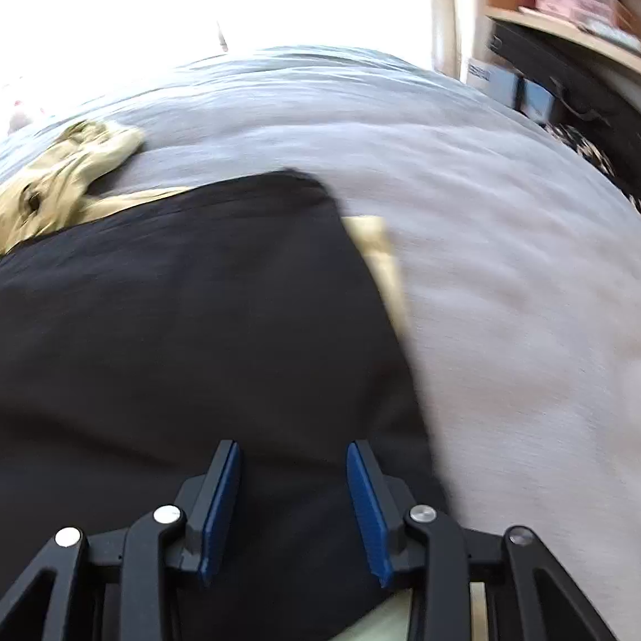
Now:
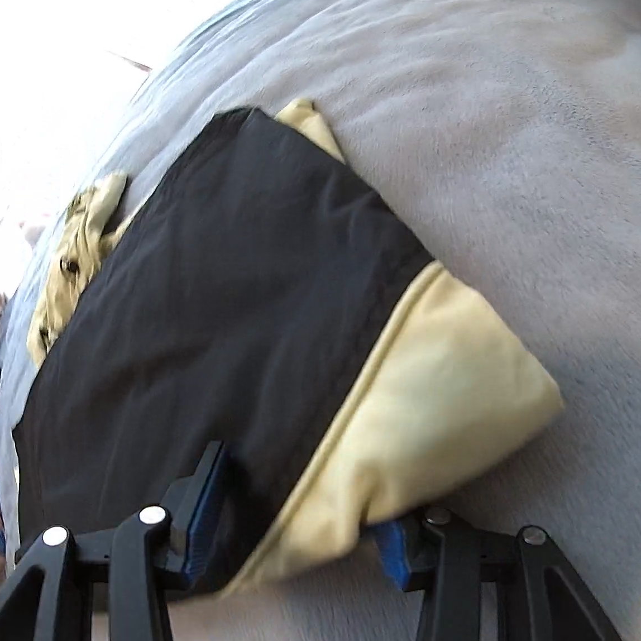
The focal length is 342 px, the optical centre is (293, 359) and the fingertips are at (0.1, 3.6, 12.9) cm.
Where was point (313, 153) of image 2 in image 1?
[373, 304]
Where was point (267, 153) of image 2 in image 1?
[324, 265]
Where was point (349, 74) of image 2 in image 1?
[433, 228]
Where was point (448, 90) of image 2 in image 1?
[517, 323]
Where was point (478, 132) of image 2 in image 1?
[522, 389]
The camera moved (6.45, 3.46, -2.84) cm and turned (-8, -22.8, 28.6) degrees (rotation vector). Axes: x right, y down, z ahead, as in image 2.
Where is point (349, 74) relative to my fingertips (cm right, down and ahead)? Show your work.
Same point in image 1: (433, 228)
Lens distortion: large, but it mostly cancels out here
Corrected for the turn = (433, 228) rotated by (8, 22.8, -28.6) degrees = (515, 16)
Parallax in x = 515 - 349 = 166 px
Pixels from centre = 515 - 293 = 222 px
Depth = (focal length * move right - pixels from centre * move ahead) / parallax = (342 * 6.45 - 222 * (-2.84)) / 166 = (2205.9 - (-630.48)) / 166 = 2836.38 / 166 = 17.1 cm
Right of the camera ~ 3.9 cm
Down from the camera ~ -19.6 cm
Offset = (right, down, depth) - fingertips = (3.9, -19.6, 17.1) - (0.1, 3.6, 12.9) = (3.8, -23.2, 4.2) cm
If I closed now, would that point be between the fingertips? no
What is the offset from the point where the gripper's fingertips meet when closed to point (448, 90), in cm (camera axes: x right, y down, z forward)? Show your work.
Same point in image 1: (517, 323)
Lens distortion: large, but it mostly cancels out here
Corrected for the turn = (517, 323) rotated by (8, 22.8, -28.6) degrees = (722, 39)
Parallax in x = 722 - 448 = 274 px
Pixels from centre = 722 - 293 = 429 px
Depth = (focal length * move right - pixels from centre * move ahead) / parallax = (342 * 6.45 - 429 * (-2.84)) / 274 = (2205.9 - (-1218.36)) / 274 = 3424.26 / 274 = 12.5 cm
Right of the camera ~ 8.3 cm
Down from the camera ~ -14.4 cm
Offset = (right, down, depth) - fingertips = (8.3, -14.4, 12.5) - (0.1, 3.6, 12.9) = (8.2, -18.0, -0.4) cm
If I closed now, would that point be between the fingertips? no
